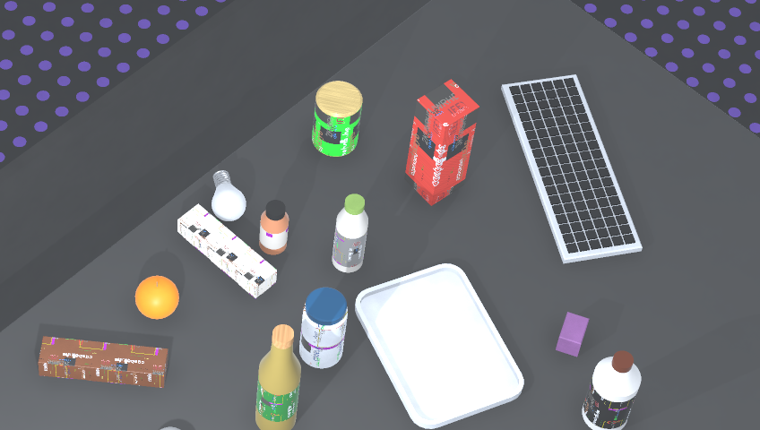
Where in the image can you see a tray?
(438,346)

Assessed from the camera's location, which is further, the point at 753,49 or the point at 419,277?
the point at 753,49

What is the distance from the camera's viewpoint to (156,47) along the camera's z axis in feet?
14.13

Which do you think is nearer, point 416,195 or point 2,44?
point 416,195

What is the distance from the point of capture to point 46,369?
10.148ft

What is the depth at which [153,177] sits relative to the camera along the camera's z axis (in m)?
3.51

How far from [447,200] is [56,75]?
1191 mm

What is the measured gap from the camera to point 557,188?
3376 millimetres

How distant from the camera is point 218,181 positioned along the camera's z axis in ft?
10.83

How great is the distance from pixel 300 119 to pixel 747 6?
144.8 centimetres

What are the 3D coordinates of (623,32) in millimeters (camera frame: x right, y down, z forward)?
(512, -384, 4442)

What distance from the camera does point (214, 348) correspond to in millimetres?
3162

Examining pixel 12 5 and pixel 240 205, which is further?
pixel 12 5

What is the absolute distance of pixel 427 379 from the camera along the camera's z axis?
315.9 cm

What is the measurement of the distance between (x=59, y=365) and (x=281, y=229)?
15.73 inches

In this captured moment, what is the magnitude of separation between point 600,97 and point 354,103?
0.45 meters

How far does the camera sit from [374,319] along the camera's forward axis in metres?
3.21

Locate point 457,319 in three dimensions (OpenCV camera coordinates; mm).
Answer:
(119, 160, 3227)
